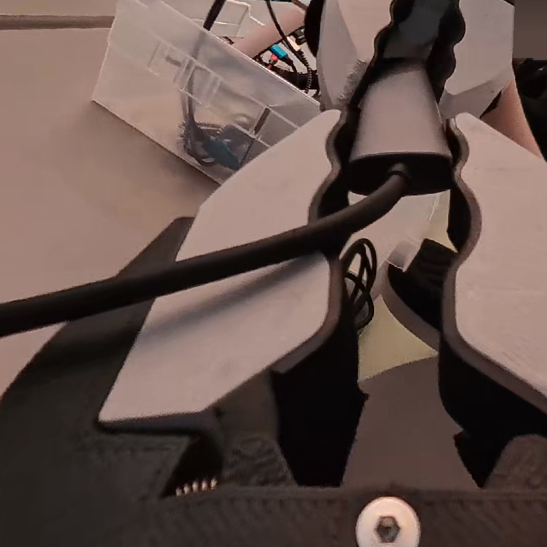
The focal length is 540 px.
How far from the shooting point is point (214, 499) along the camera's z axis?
61 millimetres

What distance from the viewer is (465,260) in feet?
0.266

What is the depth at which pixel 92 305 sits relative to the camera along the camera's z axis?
3.23 inches

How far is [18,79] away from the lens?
1.421 feet

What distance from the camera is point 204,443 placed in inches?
2.83

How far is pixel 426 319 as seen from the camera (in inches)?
16.42

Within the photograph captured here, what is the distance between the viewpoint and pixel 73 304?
82mm

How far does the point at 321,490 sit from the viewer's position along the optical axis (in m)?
0.059
